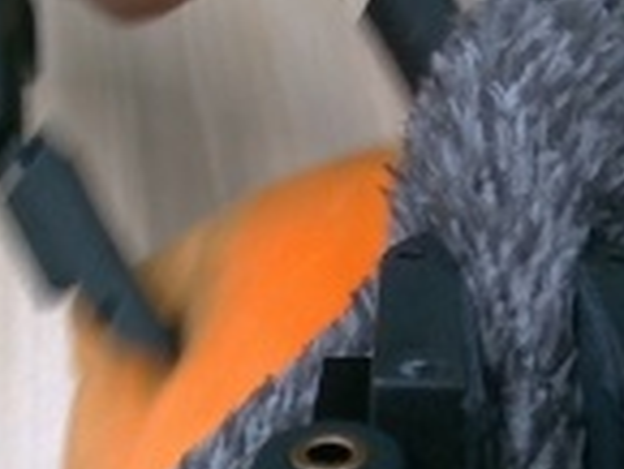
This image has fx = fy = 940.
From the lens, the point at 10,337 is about 254mm away.
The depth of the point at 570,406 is 81mm.
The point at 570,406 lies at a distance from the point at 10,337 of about 201mm.
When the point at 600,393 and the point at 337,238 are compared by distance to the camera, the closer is the point at 600,393.
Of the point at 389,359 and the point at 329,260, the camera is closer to the point at 389,359.
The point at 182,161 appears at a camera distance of 285mm.
